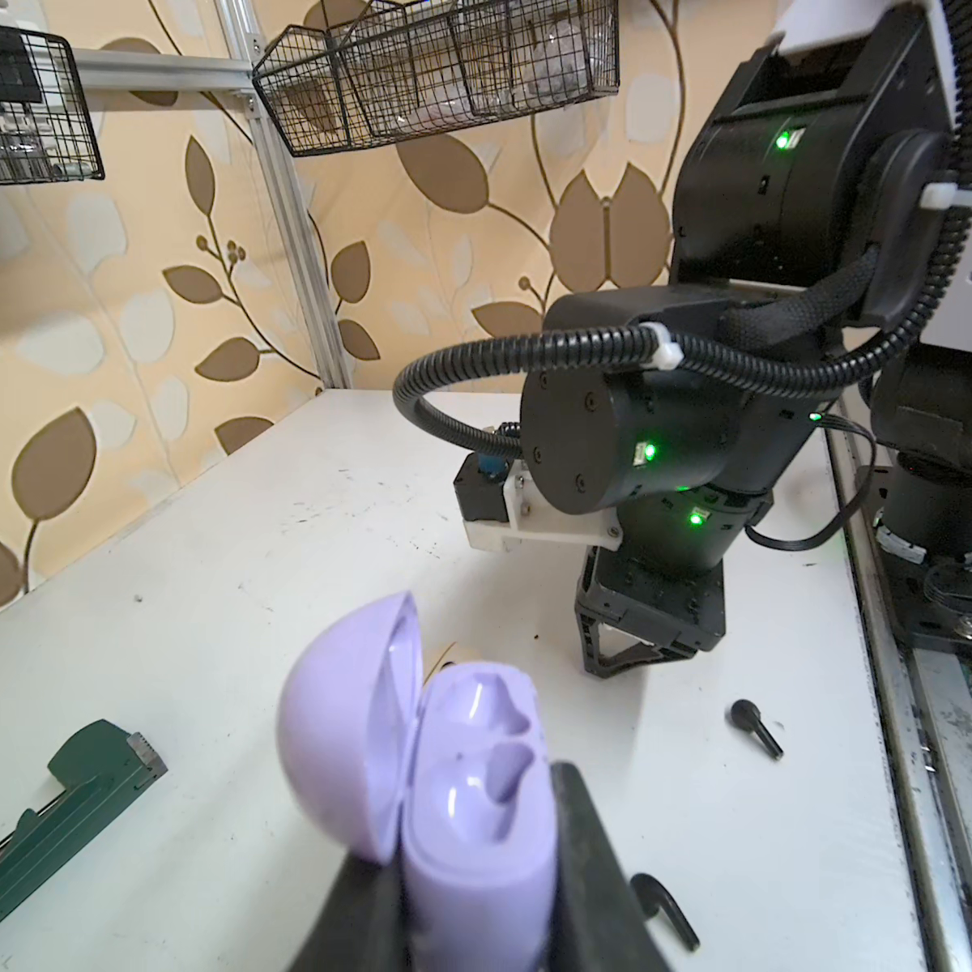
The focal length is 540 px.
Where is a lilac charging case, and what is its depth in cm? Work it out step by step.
Position in the image: (410, 767)
Edges: (355, 853), (539, 720)
Span in pixels = sqrt((539 - 355)^2 + (853 - 720)^2) = 227 px
Real span ≈ 3.0 cm
Distance from the camera = focal length * real span / span in pixels = 540 * 3.0 / 227 = 7.1 cm
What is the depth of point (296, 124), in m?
0.718
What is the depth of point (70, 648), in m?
0.447
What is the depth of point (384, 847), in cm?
7.1
